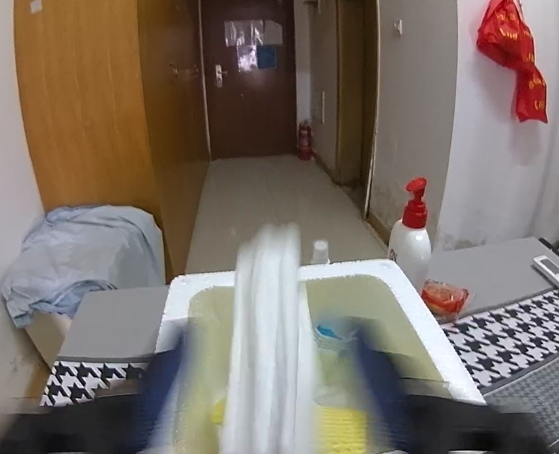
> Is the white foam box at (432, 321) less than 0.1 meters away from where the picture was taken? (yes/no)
no
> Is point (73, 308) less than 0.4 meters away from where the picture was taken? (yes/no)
no
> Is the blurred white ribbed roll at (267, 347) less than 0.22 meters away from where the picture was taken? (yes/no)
yes
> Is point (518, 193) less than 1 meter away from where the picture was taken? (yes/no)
no
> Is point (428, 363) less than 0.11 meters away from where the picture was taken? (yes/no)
no
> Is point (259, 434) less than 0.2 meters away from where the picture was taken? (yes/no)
yes
